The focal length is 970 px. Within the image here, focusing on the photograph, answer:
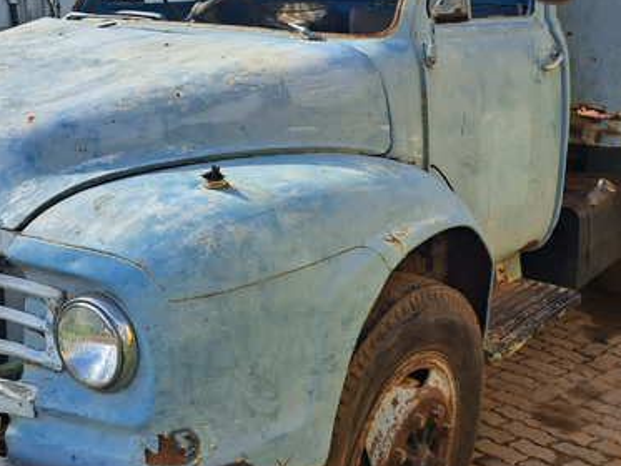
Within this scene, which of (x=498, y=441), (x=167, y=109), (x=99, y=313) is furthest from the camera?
(x=498, y=441)

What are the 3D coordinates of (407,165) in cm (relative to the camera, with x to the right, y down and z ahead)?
(31, -22, 312)

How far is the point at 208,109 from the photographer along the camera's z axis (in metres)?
2.80

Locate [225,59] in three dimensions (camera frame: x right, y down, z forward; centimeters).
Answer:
(-27, -54, 301)

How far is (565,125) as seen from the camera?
166 inches

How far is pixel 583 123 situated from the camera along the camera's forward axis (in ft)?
15.2

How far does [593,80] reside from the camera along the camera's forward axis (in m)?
4.58

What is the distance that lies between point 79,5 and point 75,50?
1.00 metres

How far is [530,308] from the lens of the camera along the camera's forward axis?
398 cm

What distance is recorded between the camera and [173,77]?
2.85 meters

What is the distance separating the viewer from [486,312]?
3484mm

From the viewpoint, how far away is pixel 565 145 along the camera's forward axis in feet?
14.0

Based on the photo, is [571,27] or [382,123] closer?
[382,123]

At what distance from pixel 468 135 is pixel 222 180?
1390mm

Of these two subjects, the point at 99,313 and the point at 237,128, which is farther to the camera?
the point at 237,128

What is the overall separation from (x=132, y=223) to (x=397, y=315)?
2.89 feet

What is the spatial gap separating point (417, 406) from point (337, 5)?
1752 mm

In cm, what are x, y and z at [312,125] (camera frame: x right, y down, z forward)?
(0, -33, 297)

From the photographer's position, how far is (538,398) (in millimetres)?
4560

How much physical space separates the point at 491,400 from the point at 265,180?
2.36 metres

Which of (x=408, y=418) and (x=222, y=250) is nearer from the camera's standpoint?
(x=222, y=250)

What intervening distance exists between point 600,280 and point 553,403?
167 centimetres

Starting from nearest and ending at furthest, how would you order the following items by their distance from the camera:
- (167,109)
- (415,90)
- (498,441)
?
1. (167,109)
2. (415,90)
3. (498,441)
